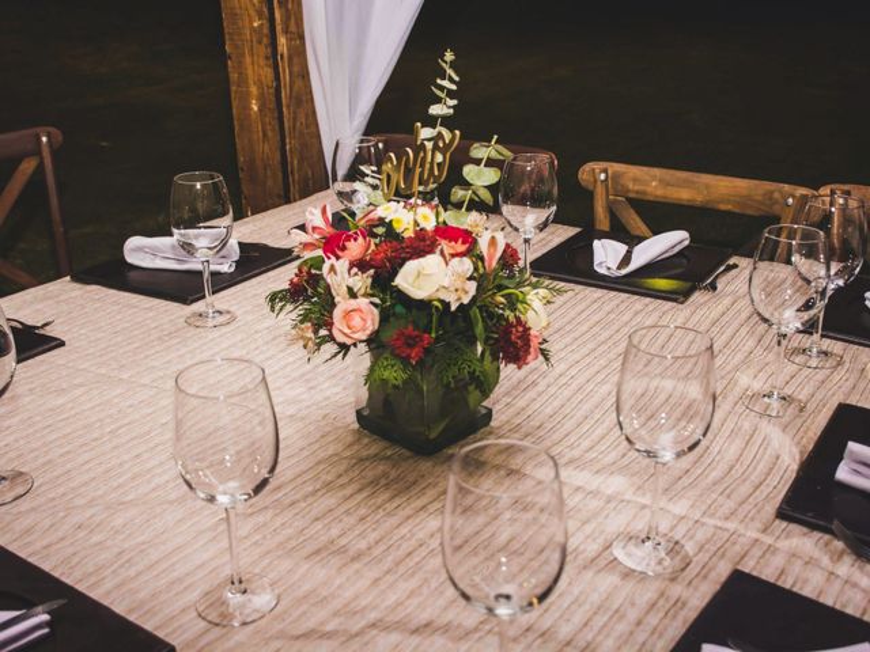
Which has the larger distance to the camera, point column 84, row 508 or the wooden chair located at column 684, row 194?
the wooden chair located at column 684, row 194
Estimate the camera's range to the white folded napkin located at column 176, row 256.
2.16 metres
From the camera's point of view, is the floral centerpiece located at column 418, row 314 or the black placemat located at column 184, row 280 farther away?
the black placemat
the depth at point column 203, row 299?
2.07 metres
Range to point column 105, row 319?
2.00 metres
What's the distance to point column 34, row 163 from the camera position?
2.70 metres
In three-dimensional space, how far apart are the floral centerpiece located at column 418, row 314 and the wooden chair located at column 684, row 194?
1.07 metres
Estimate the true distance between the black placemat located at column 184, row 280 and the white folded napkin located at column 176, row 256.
0.06 metres
